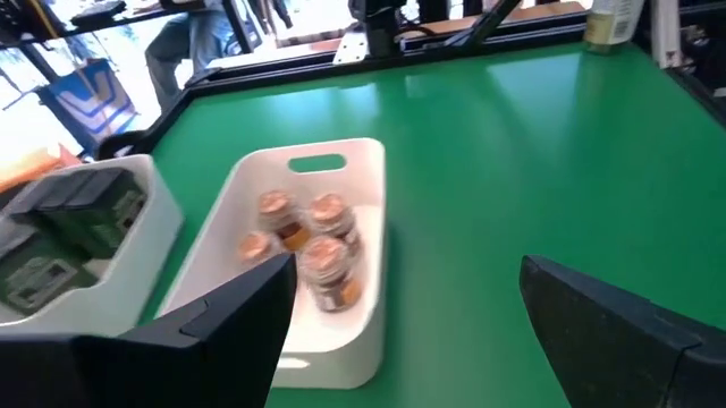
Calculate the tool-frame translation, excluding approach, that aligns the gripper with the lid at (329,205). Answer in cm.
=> The sideways and vertical offset from the gripper's axis to the lid at (329,205) is 4.1 cm left and 4.7 cm down.
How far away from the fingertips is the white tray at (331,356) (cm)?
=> The fingertips are 11.9 cm from the white tray at (331,356).
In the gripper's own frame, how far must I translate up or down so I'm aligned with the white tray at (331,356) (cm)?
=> In the gripper's own frame, the vertical correction needed to align with the white tray at (331,356) is 9.3 cm down.
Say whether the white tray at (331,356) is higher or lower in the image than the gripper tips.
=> The white tray at (331,356) is lower in the image.
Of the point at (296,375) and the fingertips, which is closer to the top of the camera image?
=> The fingertips are nearer the top of the camera image than the point at (296,375).
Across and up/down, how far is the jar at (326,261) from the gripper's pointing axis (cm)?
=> Aligning the claw with the jar at (326,261) in the gripper's own frame takes 4.0 cm left and 7.3 cm down.
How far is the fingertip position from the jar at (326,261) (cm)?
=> Approximately 16.6 cm.
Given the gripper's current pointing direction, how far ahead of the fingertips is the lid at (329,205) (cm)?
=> Approx. 19.0 cm.
